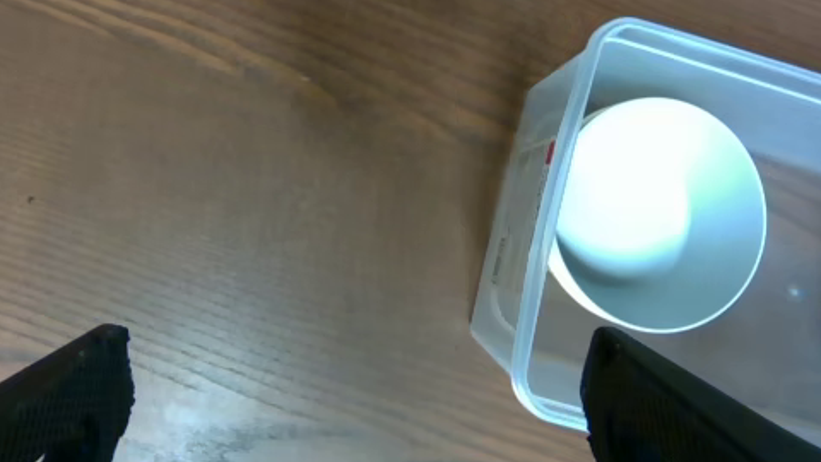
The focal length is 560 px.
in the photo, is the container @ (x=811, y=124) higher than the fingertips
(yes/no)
Yes.
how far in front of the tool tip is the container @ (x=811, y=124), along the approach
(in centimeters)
Still 20.8cm.
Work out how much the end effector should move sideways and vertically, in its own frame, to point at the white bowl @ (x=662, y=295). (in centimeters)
Shift 17.1cm right and 12.7cm down.
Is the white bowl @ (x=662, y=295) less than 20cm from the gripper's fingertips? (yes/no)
No.
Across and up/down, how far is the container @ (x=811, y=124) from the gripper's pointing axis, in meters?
Move 0.252m right and 0.042m down.
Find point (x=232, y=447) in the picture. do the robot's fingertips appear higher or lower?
The robot's fingertips are higher in the picture.
